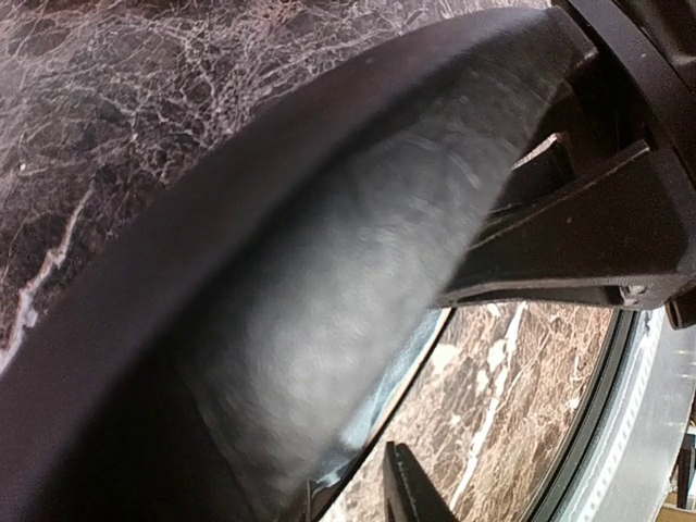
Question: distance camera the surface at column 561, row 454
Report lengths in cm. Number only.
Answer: 18

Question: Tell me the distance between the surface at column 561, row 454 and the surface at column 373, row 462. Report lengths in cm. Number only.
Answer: 14

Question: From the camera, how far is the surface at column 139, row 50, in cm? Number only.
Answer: 9

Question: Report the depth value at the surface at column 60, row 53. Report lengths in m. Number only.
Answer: 0.08

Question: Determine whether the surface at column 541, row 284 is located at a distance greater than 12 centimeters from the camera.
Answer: no

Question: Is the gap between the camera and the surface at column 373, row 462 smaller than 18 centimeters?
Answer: yes

